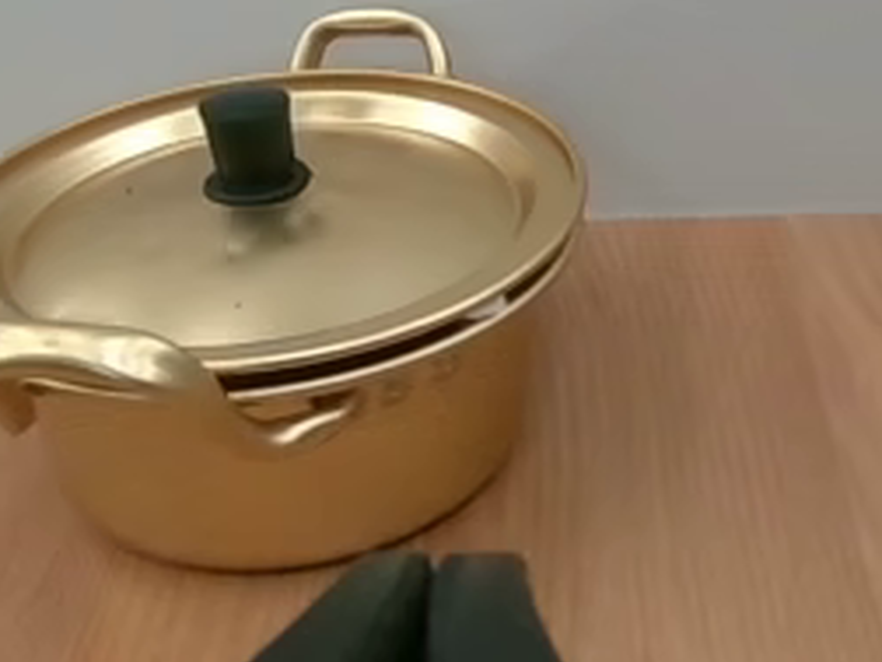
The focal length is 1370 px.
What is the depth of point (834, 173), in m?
0.498
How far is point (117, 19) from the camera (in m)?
0.472
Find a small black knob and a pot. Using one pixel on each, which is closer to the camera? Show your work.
Small black knob: pixel (253, 148), depth ≈ 34.6 cm
Pot: pixel (267, 446), depth ≈ 29.9 cm
Depths: 29.9 < 34.6
Closer to the camera: pot
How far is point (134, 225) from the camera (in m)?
0.349
